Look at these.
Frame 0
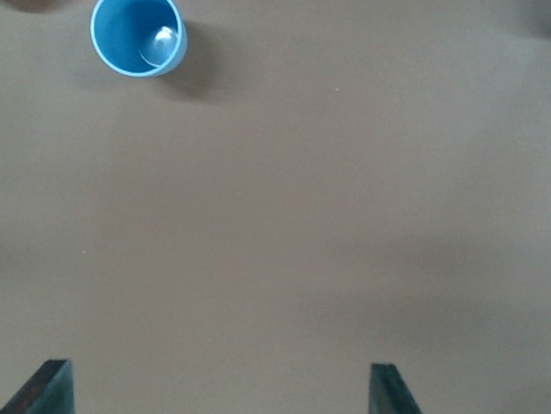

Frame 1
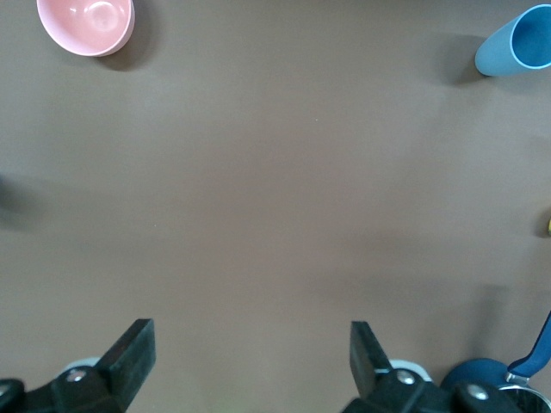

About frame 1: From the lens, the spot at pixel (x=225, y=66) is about 0.540 metres away.
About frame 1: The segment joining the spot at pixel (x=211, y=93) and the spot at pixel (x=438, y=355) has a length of 0.636 metres.
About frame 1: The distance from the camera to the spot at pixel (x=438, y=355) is 0.633 metres.
